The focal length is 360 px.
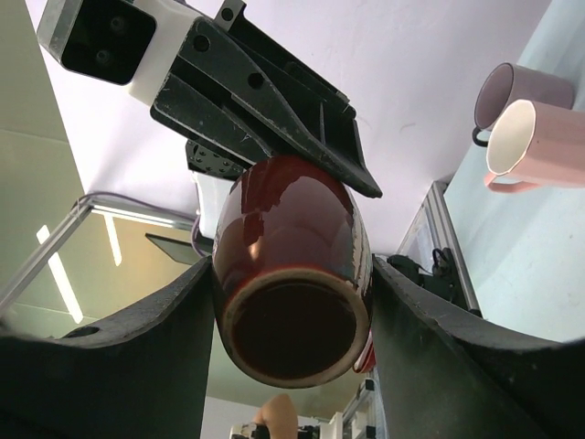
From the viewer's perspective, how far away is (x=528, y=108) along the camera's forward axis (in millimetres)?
367

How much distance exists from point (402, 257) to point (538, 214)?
23.4 cm

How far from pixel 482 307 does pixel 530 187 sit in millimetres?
223

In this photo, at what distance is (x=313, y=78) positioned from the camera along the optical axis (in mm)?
203

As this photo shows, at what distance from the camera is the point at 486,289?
0.56 m

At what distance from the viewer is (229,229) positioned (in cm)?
11.7

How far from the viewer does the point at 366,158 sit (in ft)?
2.78

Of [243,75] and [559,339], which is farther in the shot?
[559,339]

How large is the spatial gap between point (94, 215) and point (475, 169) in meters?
1.20

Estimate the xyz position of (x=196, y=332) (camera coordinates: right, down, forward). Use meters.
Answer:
(-0.028, 0.031, 0.100)

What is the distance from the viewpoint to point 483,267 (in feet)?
1.92

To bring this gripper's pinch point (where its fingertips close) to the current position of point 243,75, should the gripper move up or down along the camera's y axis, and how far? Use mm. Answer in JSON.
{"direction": "up", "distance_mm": 87}

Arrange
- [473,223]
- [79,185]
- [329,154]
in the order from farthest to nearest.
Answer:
[79,185]
[473,223]
[329,154]

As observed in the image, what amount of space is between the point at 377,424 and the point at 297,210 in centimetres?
96.9

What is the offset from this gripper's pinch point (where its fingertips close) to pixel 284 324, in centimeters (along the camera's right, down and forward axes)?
(-0.2, 1.2, -4.8)

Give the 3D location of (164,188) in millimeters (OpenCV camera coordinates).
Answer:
(-373, -93, 1004)

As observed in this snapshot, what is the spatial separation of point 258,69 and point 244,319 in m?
0.12

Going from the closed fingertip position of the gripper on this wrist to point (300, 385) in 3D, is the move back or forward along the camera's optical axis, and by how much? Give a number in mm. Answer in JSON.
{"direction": "back", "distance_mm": 34}

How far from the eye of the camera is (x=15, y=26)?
850 mm

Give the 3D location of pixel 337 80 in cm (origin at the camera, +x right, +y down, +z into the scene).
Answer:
(8.5, -29.2, 73.7)

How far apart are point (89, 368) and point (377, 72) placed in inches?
30.00

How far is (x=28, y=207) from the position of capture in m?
1.31

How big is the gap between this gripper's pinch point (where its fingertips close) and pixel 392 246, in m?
0.91

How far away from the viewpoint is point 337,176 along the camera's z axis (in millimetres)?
156

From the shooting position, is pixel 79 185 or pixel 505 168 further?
pixel 79 185

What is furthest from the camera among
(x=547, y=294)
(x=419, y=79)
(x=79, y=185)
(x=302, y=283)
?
(x=79, y=185)

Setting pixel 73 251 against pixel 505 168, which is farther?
pixel 73 251
